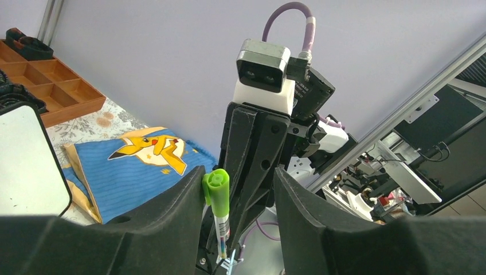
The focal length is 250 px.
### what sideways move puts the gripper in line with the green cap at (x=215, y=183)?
Left by 0.013 meters.

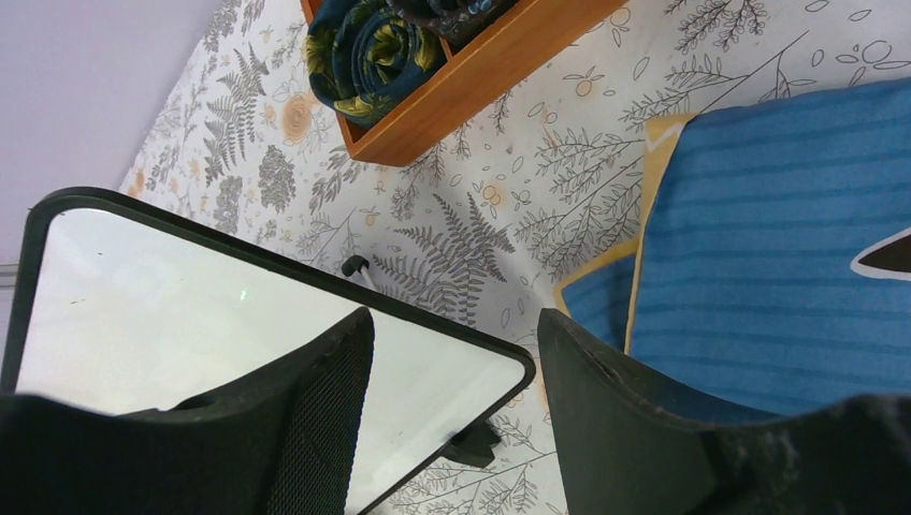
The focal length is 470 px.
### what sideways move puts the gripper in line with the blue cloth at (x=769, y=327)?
Right by 0.124 meters.

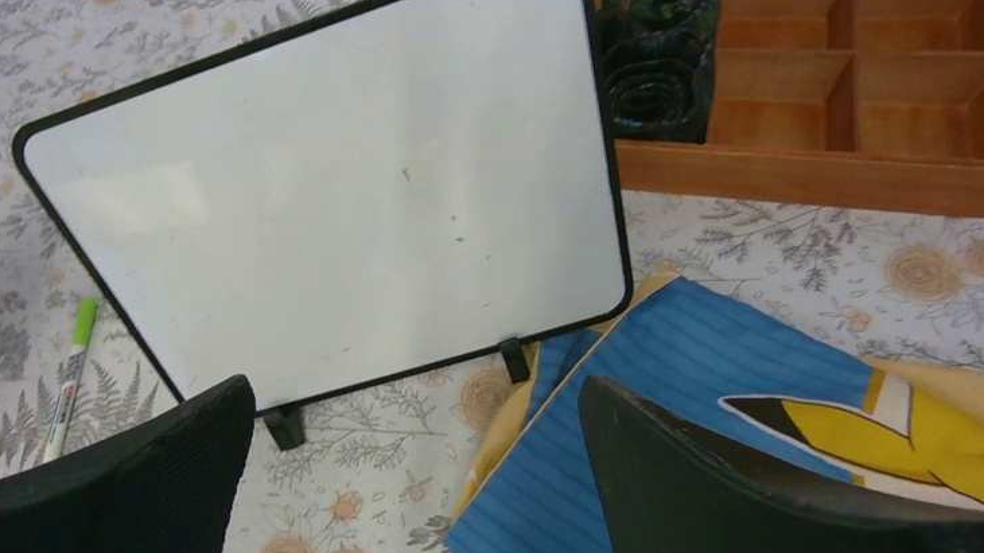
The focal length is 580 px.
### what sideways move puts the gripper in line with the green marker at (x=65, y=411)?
Left by 0.272 meters.

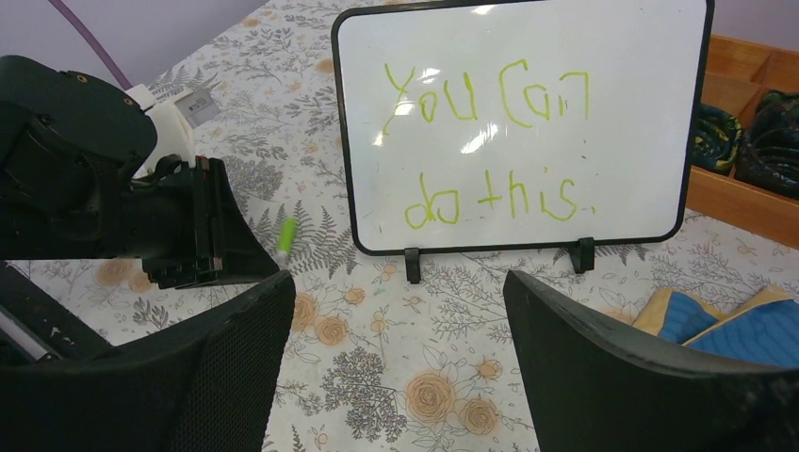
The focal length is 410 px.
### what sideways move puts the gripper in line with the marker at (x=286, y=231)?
Left by 0.125 meters.

